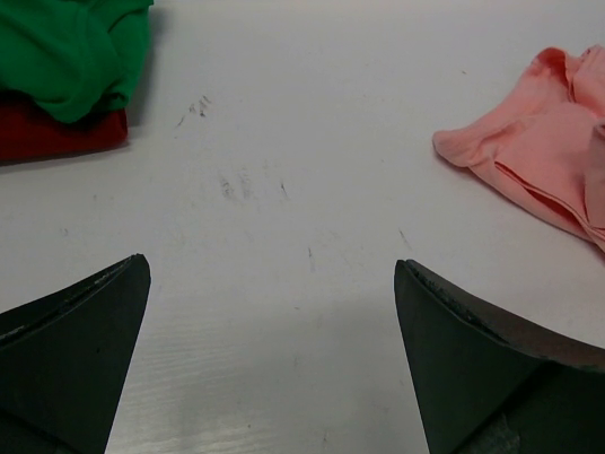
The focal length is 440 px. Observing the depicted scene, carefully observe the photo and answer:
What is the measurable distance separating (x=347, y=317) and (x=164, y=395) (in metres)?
0.105

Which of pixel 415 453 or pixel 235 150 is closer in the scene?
pixel 415 453

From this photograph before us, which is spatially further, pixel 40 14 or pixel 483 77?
pixel 483 77

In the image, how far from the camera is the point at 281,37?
0.413 metres

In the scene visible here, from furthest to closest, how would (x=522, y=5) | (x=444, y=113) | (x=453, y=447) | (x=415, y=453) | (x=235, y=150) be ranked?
(x=522, y=5) > (x=444, y=113) > (x=235, y=150) > (x=415, y=453) > (x=453, y=447)

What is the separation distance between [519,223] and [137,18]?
32.8cm

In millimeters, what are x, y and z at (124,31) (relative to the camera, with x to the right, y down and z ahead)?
(-137, -151, 329)

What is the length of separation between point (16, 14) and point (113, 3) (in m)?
0.075

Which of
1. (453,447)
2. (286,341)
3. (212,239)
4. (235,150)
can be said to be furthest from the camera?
(235,150)

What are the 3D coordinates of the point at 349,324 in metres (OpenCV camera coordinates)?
(0.026, 0.055, 0.251)

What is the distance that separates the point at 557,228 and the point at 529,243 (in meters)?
0.028

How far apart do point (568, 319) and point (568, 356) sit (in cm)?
23.0

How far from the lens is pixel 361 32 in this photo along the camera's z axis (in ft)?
1.420

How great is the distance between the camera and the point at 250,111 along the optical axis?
34.9cm

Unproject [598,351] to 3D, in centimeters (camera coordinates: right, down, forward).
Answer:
(5.1, 2.2, 7.8)

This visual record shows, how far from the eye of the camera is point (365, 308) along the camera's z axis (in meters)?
0.258

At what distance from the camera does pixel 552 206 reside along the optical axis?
309 mm

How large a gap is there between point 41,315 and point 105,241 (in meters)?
0.188

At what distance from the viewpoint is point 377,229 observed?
292 mm

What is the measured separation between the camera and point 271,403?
22.2 centimetres

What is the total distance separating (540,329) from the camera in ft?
0.298

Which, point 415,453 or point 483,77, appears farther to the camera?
point 483,77

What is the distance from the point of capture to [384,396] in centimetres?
23.0
